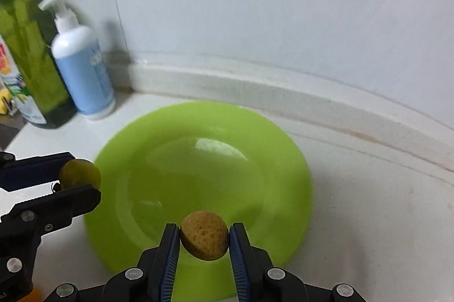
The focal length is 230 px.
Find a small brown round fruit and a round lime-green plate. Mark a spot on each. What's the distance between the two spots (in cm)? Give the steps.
Small brown round fruit: pixel (203, 228), depth ~ 11.6 cm
Round lime-green plate: pixel (184, 158), depth ~ 25.0 cm
Offset across the image ~ 4.5 cm
Depth offset = 25.0 - 11.6 = 13.4 cm
Distance = sqrt(offset across the image**2 + depth offset**2) = sqrt(4.5**2 + 13.4**2) = 14.1 cm
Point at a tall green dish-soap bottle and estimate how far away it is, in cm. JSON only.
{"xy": [25, 66], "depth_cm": 21.4}
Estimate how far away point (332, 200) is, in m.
0.216
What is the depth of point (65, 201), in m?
0.107
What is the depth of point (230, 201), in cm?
21.7
